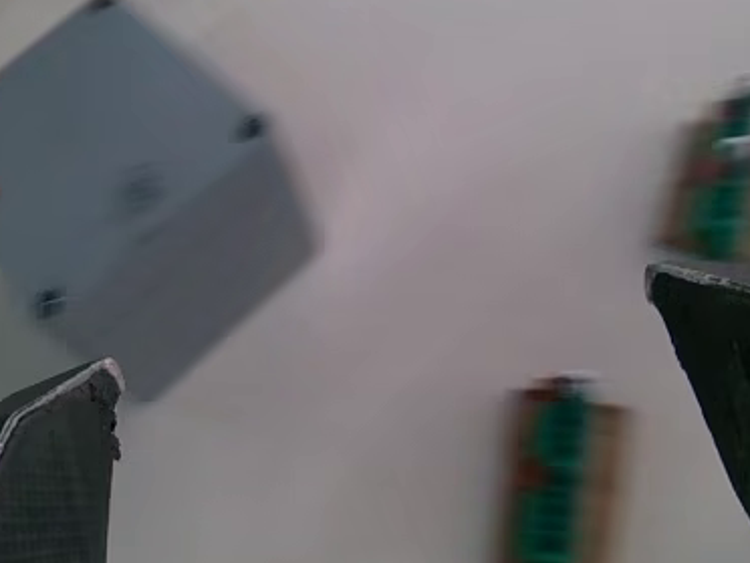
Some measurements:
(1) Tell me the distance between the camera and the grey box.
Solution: Its depth is about 174 millimeters.
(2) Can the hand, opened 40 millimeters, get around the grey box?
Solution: no
